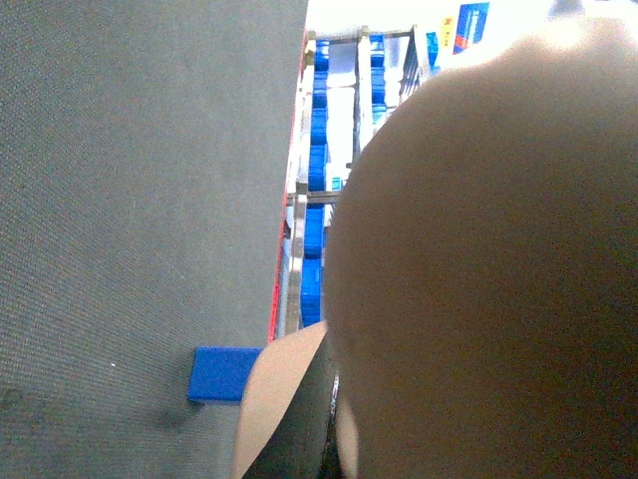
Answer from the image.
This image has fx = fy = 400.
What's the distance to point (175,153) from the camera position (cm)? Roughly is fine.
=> 32 centimetres
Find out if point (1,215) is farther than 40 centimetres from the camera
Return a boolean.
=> False
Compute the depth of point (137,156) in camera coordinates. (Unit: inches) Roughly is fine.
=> 10 inches
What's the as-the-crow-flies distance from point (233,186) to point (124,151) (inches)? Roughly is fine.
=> 8 inches
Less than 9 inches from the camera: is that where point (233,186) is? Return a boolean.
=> False
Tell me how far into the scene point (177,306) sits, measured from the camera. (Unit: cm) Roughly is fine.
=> 32 centimetres
